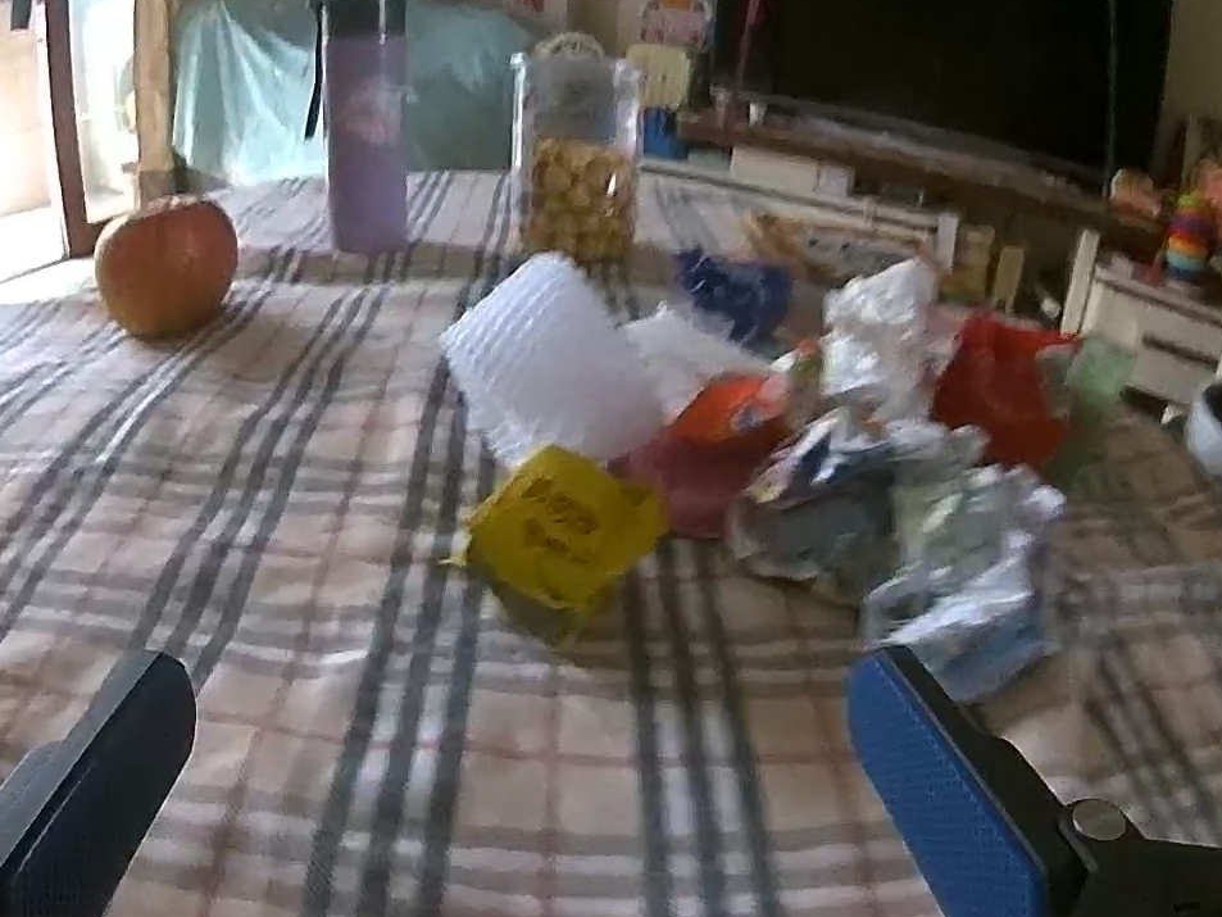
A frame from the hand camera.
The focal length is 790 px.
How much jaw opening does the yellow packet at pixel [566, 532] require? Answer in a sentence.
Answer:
The yellow packet at pixel [566, 532] measures 4.3 centimeters across.
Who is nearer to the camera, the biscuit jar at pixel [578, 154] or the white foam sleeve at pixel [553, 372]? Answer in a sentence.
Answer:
Of the biscuit jar at pixel [578, 154] and the white foam sleeve at pixel [553, 372], the one in front from the camera's view is the white foam sleeve.
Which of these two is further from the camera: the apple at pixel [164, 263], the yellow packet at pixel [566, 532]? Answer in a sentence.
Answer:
As for the apple at pixel [164, 263] and the yellow packet at pixel [566, 532], the farther away is the apple.
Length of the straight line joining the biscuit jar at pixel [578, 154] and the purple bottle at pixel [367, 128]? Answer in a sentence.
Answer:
The distance separating the biscuit jar at pixel [578, 154] and the purple bottle at pixel [367, 128] is roughly 15.3 centimeters.
